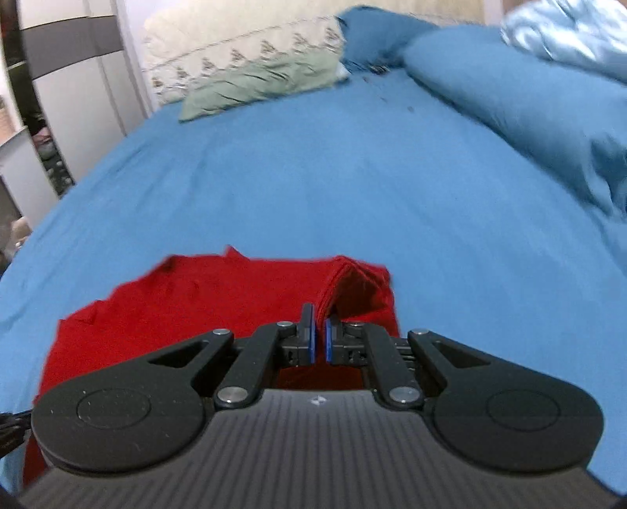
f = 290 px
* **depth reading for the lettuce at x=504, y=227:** no lettuce visible
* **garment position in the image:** x=195, y=305
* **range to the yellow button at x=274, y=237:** not in view
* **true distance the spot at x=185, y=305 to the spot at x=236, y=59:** 122.9 centimetres
